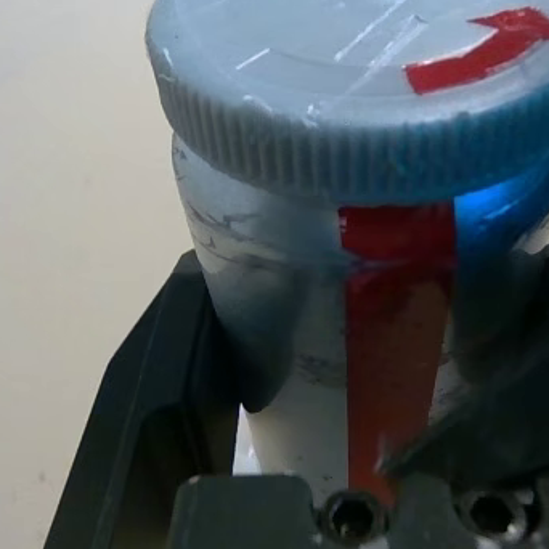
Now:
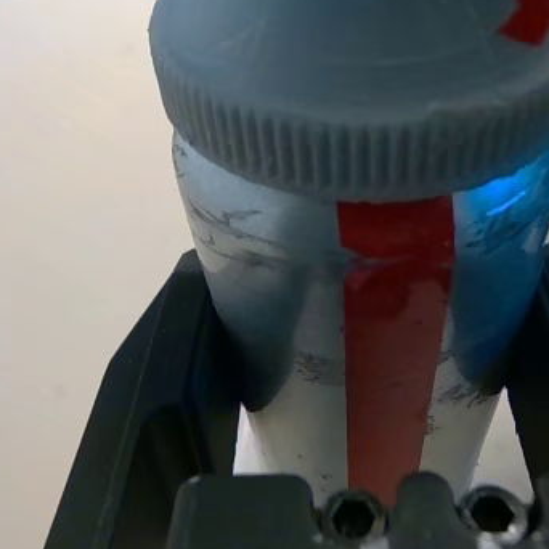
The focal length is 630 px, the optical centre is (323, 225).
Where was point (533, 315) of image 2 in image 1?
on the gripper
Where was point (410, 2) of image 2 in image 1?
moved
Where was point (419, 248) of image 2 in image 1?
on the gripper
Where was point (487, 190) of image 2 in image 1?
on the gripper
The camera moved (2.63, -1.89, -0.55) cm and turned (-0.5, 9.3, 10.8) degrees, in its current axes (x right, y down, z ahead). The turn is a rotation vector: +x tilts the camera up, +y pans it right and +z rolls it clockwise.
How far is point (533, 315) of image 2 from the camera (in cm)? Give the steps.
In image 1: it moves with the camera, so can't triangulate
Depth: about 9.6 cm
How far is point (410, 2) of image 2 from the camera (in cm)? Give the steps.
In image 1: it moved, so can't triangulate
Depth: about 7.2 cm
